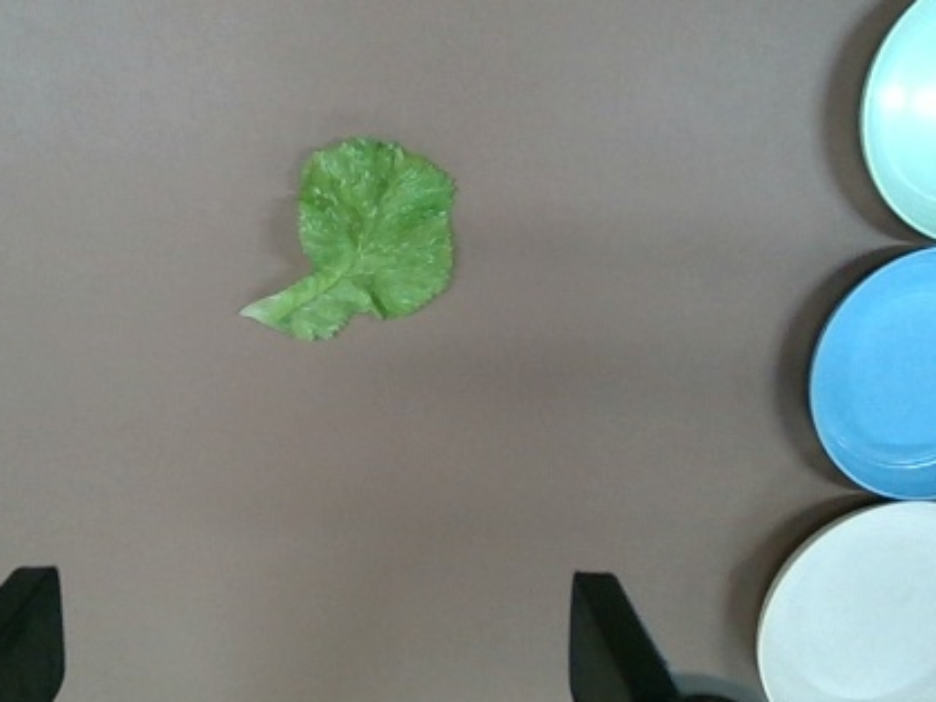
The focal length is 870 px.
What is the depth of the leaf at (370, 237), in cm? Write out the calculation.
Physical span ≈ 14.3 cm
Opposite edges: (328, 337), (407, 152)
Apparent span = √((407 − 328)² + (337 − 152)²) = 201 px
Depth = focal length × physical span / apparent span = 870 × 14.3 / 201 = 61.9 cm
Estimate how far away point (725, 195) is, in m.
0.632
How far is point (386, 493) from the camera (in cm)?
65.7
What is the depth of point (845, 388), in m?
0.655
